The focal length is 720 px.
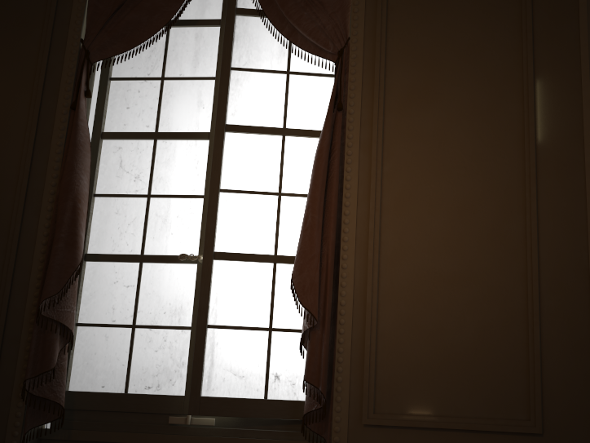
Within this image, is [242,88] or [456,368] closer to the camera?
[456,368]

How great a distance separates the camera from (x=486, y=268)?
2765 millimetres

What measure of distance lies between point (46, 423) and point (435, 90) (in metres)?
2.20

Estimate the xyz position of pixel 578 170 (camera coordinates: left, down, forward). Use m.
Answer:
(-1.06, -0.19, 2.64)

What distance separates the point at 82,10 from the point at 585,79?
2.36 meters

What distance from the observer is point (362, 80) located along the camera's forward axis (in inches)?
127

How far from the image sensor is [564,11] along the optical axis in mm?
2830

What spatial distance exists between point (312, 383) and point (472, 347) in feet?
2.15

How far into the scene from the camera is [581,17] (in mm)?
2773

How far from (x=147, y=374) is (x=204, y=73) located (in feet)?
4.92

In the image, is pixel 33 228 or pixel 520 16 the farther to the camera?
pixel 33 228

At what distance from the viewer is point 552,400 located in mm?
2510

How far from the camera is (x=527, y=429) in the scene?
8.25 ft

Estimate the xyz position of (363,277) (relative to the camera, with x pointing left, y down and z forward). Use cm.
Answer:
(-29, 23, 300)

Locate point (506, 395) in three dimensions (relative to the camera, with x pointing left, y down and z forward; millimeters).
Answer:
(-777, 638, 2608)

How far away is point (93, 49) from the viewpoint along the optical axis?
3542 millimetres

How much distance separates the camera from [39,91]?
3457mm

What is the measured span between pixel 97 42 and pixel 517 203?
2129mm

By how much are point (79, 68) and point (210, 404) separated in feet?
5.53

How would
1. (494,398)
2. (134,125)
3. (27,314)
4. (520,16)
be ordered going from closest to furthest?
(494,398), (520,16), (27,314), (134,125)

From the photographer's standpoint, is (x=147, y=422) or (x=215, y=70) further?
(x=215, y=70)

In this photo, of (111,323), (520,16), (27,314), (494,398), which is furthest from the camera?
(111,323)

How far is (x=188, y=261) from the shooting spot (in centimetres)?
345
